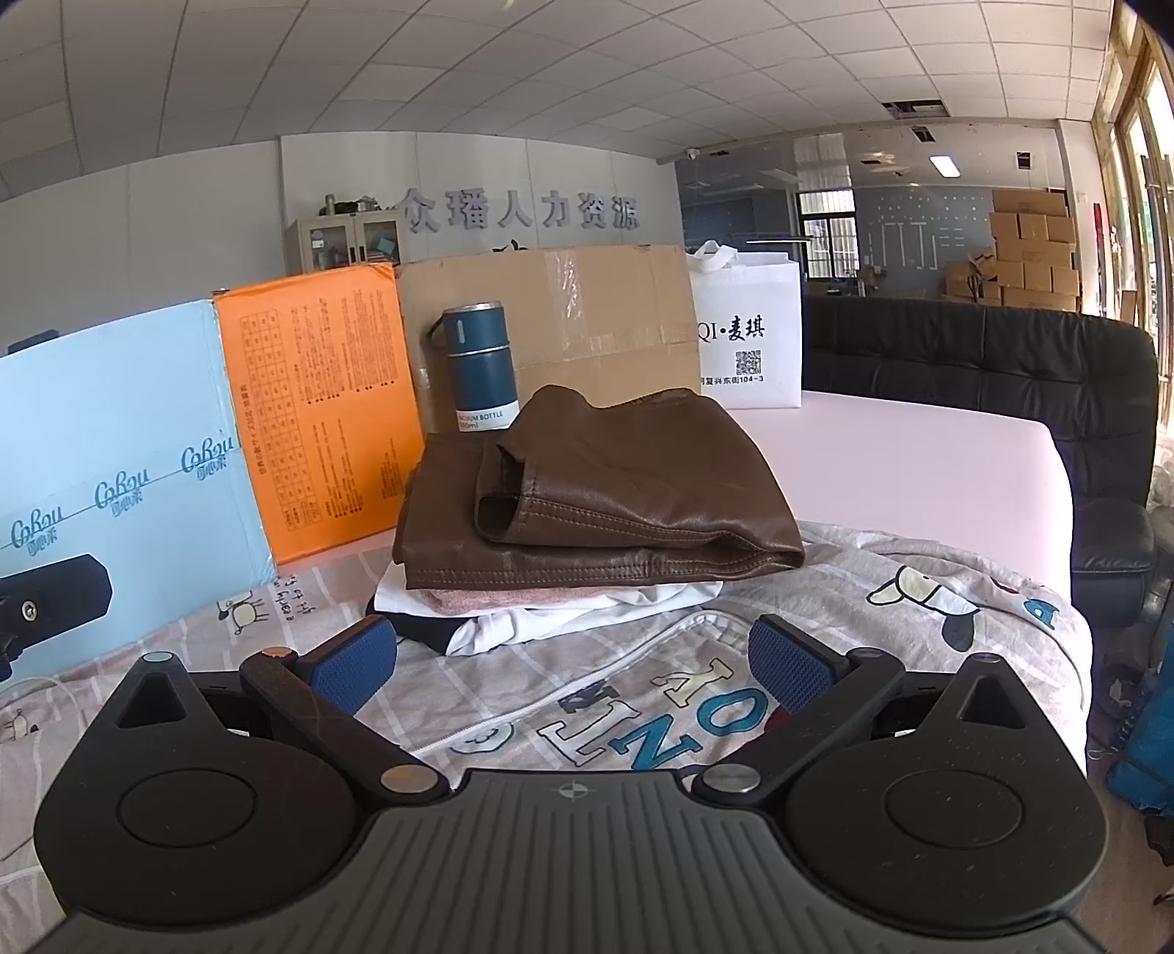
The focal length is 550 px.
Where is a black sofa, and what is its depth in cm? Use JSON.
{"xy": [991, 353], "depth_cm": 125.6}
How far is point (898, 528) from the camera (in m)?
0.42
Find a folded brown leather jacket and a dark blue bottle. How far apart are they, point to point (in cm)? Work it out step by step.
Folded brown leather jacket: pixel (610, 500), depth ≈ 29.4 cm
Dark blue bottle: pixel (481, 368), depth ≈ 52.9 cm
Offset in the image plane ≈ 16.5 cm
Depth offset = 52.9 − 29.4 = 23.5 cm
Distance = √(offset in the image plane² + depth offset²) = √(16.5² + 23.5²) = 28.7 cm
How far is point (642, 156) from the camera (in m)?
5.34
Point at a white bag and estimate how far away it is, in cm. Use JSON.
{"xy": [745, 331], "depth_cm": 83.1}
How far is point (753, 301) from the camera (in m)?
0.80
